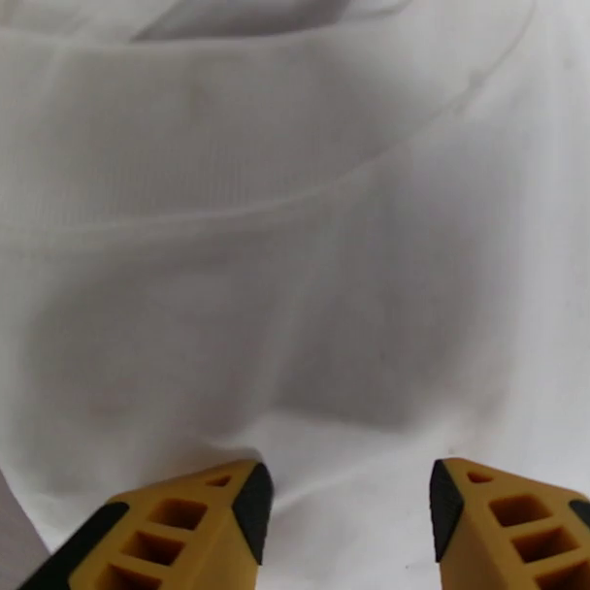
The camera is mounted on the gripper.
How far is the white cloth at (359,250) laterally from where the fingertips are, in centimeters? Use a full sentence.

Measured left/right from the fingertips, the white cloth at (359,250) sits 0.3 cm right.

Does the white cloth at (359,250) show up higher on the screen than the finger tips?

Yes.

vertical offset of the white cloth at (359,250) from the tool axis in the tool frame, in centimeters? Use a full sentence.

In the end effector frame, the vertical misalignment between the approach axis and the white cloth at (359,250) is 5.3 cm up.

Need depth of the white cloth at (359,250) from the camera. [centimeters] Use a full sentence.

The z-distance from the camera to the white cloth at (359,250) is 8.2 cm.

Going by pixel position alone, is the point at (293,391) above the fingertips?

Yes.

